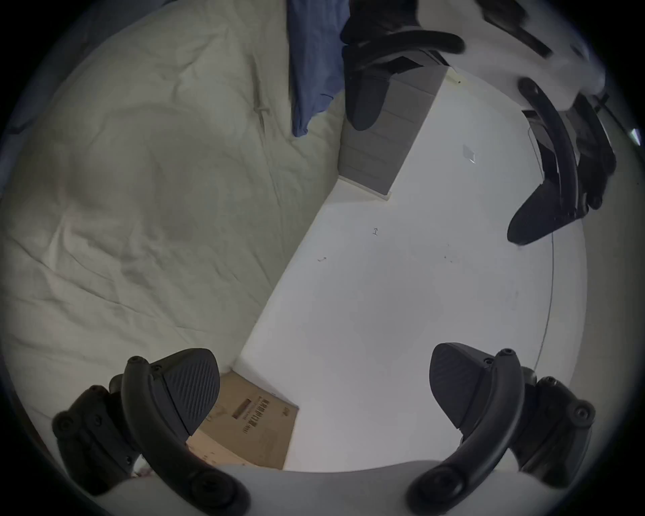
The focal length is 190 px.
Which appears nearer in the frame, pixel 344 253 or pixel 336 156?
pixel 336 156

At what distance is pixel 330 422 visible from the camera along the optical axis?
0.932 meters

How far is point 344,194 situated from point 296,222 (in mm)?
542

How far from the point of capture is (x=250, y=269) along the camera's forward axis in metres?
0.671

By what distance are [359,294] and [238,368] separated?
91.3cm

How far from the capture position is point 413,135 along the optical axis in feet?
2.228

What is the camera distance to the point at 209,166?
28.7cm

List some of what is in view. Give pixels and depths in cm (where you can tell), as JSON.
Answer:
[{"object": "grey padded headboard", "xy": [387, 140], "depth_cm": 77.6}, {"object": "blue cloth", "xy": [313, 70]}]

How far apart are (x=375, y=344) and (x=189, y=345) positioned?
979mm

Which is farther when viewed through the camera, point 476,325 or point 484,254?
point 484,254

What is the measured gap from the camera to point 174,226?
27.3 cm

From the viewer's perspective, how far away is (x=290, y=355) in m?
1.048

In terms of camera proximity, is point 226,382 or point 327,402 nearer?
point 226,382

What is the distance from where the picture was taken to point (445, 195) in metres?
1.277

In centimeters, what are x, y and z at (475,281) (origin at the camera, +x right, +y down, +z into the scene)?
(114.6, 17.1, 112.5)

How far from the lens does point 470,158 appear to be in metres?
1.375

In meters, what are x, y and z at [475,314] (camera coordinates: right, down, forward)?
(1.122, 0.411, 1.071)

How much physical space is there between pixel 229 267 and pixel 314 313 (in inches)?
27.29
